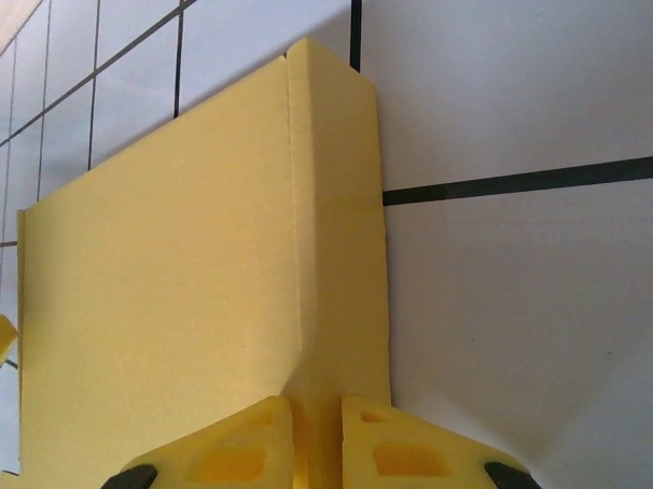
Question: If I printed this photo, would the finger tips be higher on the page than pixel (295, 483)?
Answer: Yes

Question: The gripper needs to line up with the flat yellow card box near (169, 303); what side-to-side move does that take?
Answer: 43 millimeters to the left

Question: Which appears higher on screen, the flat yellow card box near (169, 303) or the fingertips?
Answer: The flat yellow card box near (169, 303)

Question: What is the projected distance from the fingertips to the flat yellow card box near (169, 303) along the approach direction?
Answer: About 40 millimeters

